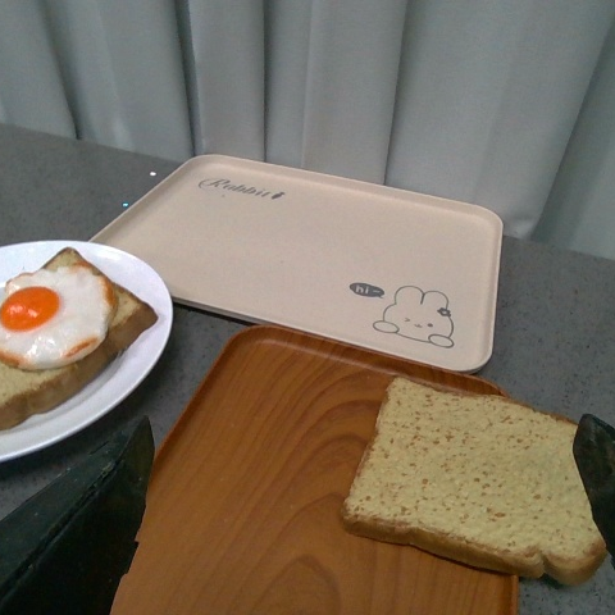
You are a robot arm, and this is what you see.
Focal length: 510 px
1. The orange wood-grain tray near column 262, row 486: nearer than 0.098 m to the end effector's fingertips? Yes or no?
No.
